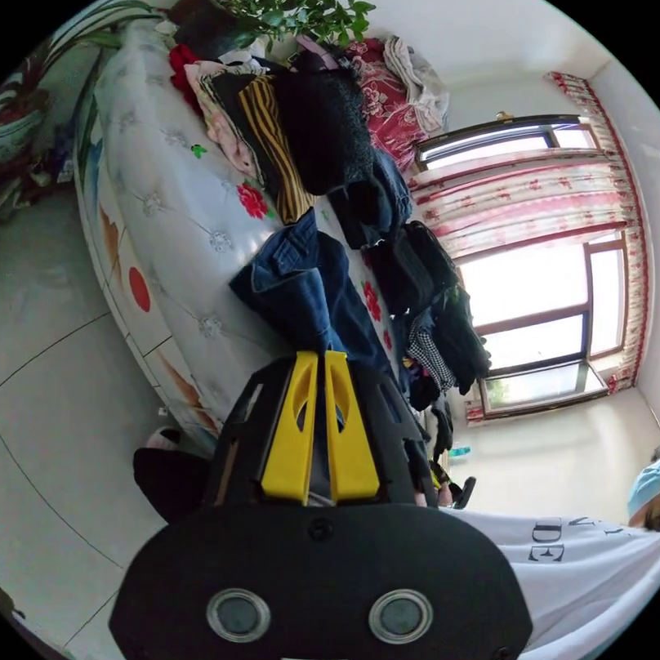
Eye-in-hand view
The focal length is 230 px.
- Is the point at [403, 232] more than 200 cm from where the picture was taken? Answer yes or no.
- no
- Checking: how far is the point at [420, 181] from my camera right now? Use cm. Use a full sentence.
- Relative to the camera, the point at [420, 181] sits at a depth of 222.3 cm.
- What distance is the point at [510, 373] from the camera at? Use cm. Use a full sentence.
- Relative to the camera, the point at [510, 373] sits at a depth of 296.5 cm.
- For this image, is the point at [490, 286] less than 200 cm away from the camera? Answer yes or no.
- no
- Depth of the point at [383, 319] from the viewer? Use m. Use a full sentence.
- The distance between the lens and the point at [383, 319] is 1.204 m.
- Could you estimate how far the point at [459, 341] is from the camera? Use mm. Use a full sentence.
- In camera coordinates, the point at [459, 341] has a depth of 1039 mm.
